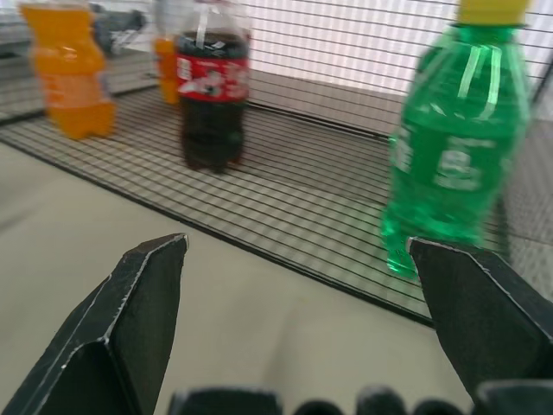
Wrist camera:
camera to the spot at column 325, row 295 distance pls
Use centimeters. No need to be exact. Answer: Roughly 21 cm.
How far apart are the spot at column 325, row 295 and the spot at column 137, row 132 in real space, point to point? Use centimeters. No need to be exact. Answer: ~29 cm
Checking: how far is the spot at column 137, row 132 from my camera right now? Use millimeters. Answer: It's roughly 385 mm from the lens.
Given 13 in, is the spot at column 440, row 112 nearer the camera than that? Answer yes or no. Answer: yes
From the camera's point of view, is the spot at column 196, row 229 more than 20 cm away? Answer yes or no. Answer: yes
